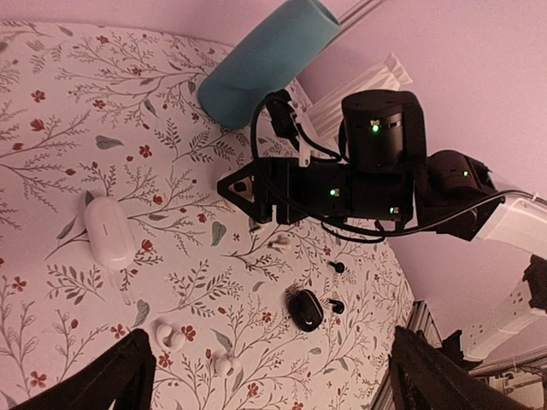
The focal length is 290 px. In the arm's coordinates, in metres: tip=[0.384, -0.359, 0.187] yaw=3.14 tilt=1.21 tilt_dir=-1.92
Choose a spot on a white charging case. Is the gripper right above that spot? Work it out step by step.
White charging case: at (107, 224)
Going straight down, the gripper lands at: (126, 355)
Offset right in the picture ≈ -0.046 m
Offset up in the picture ≈ 0.100 m
Picture right, in the arm's axes = (cos(yaw), sin(yaw)) = (cos(3.14), sin(3.14)) = (-1.000, 0.002)
Picture up, in the arm's axes = (-sin(yaw), cos(yaw)) = (-0.002, -1.000)
Move = offset right × picture right + offset up × picture up = -0.046 × (-1.000, 0.002) + 0.100 × (-0.002, -1.000) = (0.046, -0.100) m
Target = tip + move = (0.384, -0.359) + (0.046, -0.100) = (0.430, -0.459) m
Length of the move = √(0.046² + (-0.100)²) = 0.110 m
Lined up (within 0.02 m)? 0.110 ≥ 0.02, so no
